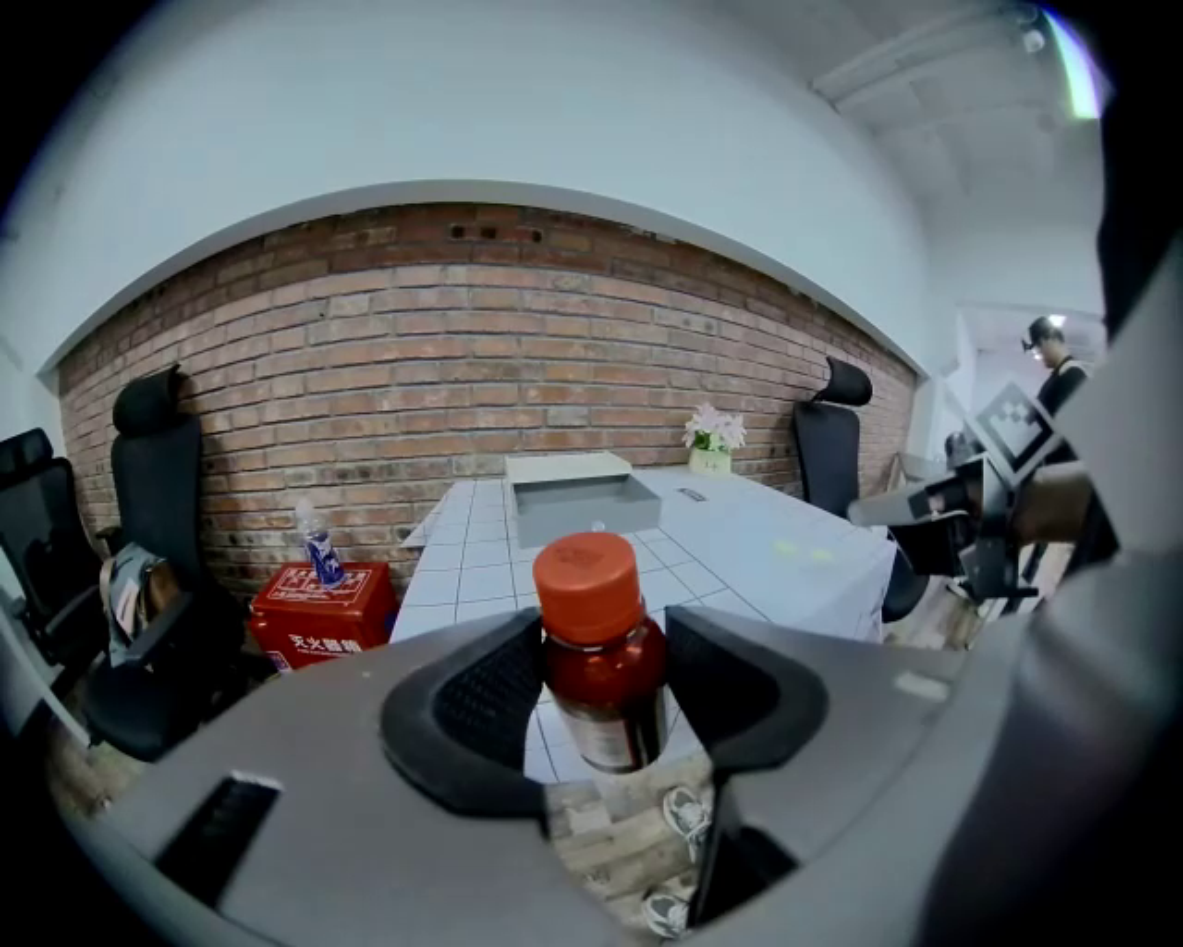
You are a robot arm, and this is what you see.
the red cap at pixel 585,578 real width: 3.2 cm
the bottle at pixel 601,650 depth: 8.7 cm
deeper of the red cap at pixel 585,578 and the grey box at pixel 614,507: The grey box
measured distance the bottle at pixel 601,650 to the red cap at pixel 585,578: 2.9 cm
